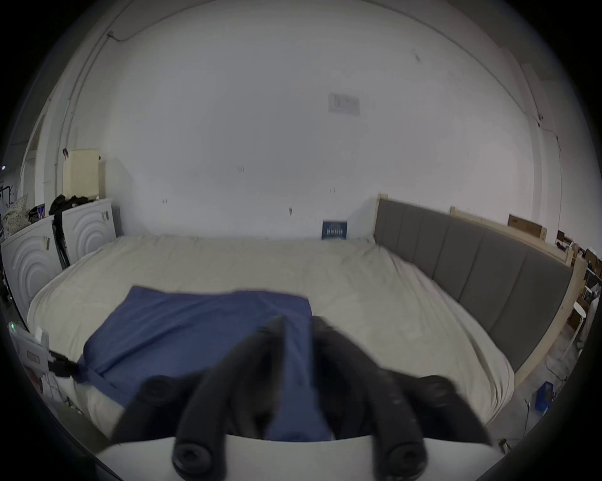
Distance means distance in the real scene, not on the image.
What is the distance between point (368, 102) and point (250, 311), measured point to point? Roughly is fine.
=> That's roughly 1.44 m.
Compute the depth difference, point (398, 141) minus point (250, 311). Roughly is fine.
=> Estimated 0.61 m.
Estimate the extra distance from the camera to point (150, 203) compared with point (405, 223). Roughly is fine.
=> Looks like 0.29 m.
Is point (315, 315) nearer the camera than point (310, 173), or is it the reverse?
=> Point (315, 315) sits closer.
